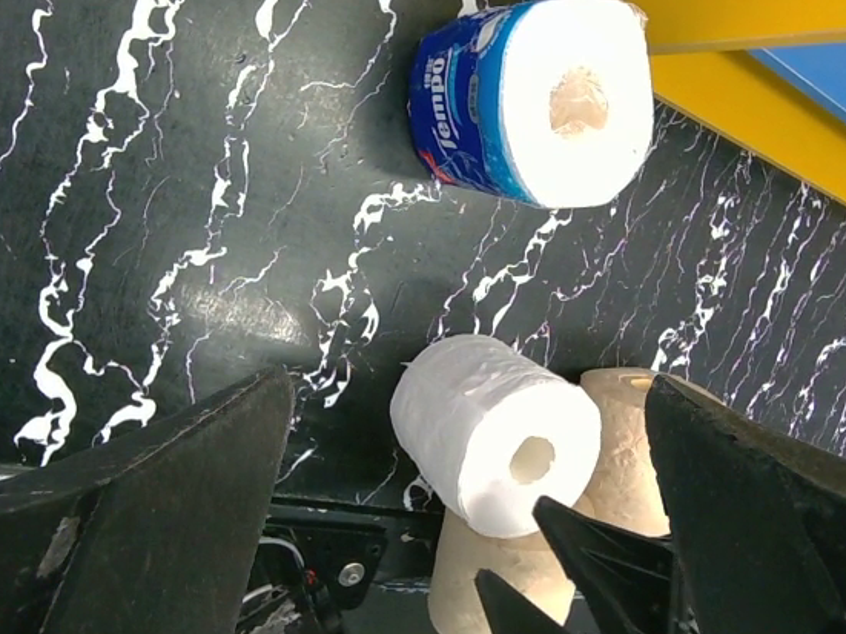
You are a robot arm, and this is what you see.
Q1. Tell me: right or left, which direction moves the gripper away from the white roll at (501, 435)?
A1. left

Q2. Is the round tan paper roll at (624, 492) located right or left of the gripper in the camera view?
A2. right

